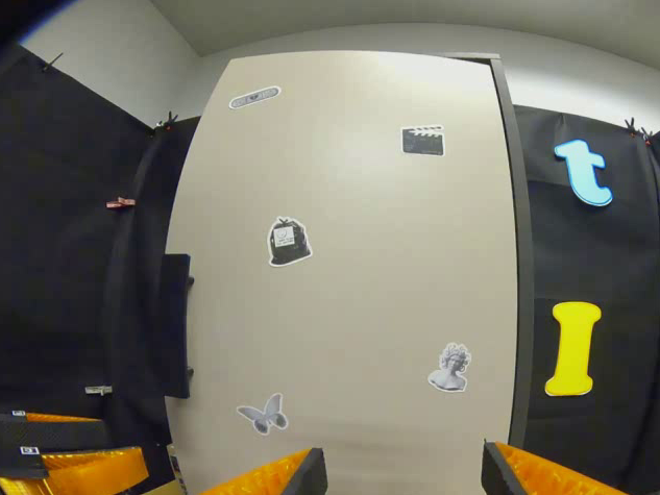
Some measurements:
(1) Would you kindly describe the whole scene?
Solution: A large pale panel, which looks like a cabinet door, fills the middle of the view and has several black, white and grey stickers on it, including a butterfly, a classical bust and a clapperboard. Dark fabric hangs on both sides, with a blue letter t and a yellow letter-like shape on the right. Orange and black gripper fingers reach in from the bottom edge.
(2) What's the camera depth reading for the door at (x=352, y=312)? Tell me briefly.
Solution: Depth: 11.9 inches.
(3) How far does the spot at (x=482, y=421) lie from the point of view of this shot? Tell me briefly.
Solution: Approximately 9.7 inches.
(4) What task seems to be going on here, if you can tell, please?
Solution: Possibly approaching or opening a cabinet door, though it isn't certain.
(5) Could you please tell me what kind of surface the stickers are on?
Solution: They are on a smooth, plain beige or light grey upright panel that looks like a cabinet or locker door.
